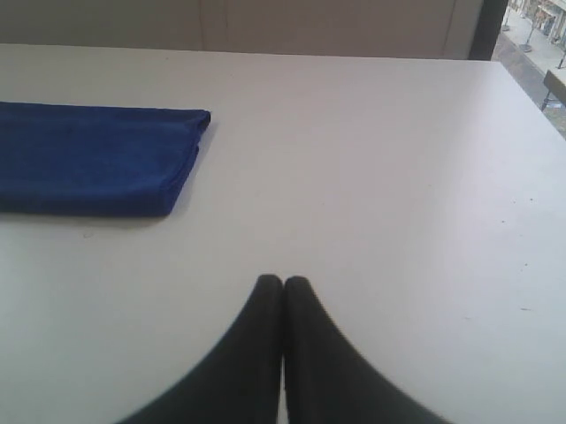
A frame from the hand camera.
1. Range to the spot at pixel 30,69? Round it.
64 cm
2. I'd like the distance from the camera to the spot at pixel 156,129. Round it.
48 cm
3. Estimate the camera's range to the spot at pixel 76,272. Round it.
33 cm
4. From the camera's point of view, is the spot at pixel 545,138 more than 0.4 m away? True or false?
true
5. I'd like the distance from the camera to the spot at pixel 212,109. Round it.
55 cm
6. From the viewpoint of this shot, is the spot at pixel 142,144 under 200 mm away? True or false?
false
